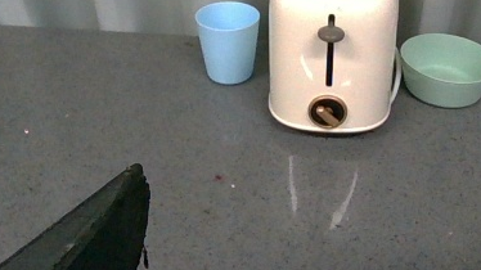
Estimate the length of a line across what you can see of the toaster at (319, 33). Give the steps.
Real span ~ 12.3 cm
Edges: (269, 33), (395, 33)
Apparent span = 395 - 269 = 126 px
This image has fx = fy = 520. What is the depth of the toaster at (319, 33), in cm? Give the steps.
Depth = focal length * real span / apparent span = 520 * 12.3 / 126 = 50.8 cm
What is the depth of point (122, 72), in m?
0.67
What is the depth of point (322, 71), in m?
0.50
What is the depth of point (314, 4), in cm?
47.4
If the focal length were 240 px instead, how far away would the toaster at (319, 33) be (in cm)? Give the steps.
Depth = focal length * real span / apparent span = 240 * 12.3 / 126 = 23.4 cm
